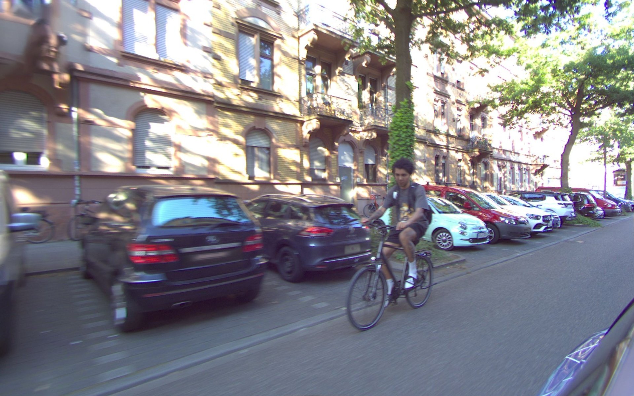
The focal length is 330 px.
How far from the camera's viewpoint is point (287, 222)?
5836mm

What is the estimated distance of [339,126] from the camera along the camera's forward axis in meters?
15.5

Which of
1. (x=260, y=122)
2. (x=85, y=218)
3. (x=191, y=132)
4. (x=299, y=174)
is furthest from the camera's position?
(x=299, y=174)

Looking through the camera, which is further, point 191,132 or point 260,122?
point 260,122

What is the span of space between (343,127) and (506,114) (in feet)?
37.6

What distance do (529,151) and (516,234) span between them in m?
29.4

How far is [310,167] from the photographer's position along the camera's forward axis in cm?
1519

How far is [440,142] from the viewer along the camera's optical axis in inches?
864

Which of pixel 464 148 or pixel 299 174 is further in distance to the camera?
pixel 464 148

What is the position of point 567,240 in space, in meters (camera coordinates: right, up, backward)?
(8.65, -1.51, -11.16)

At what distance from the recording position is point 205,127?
11.7 meters

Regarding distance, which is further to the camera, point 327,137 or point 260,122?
point 327,137

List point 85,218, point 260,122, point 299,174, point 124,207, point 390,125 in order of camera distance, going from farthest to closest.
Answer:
point 299,174 → point 260,122 → point 390,125 → point 85,218 → point 124,207

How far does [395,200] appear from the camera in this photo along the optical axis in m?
4.52

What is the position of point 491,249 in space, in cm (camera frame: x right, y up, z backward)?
(495, -149, -909)

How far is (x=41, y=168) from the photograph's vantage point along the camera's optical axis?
9078 millimetres

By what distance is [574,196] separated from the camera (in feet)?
56.5

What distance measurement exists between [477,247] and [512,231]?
1.64m

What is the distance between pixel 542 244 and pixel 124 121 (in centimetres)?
1341

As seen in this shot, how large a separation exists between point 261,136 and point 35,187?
7.38 m

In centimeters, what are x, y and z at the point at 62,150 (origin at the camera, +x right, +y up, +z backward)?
(-700, 118, -918)

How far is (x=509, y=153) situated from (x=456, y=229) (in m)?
26.0

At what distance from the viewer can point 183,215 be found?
3.76m
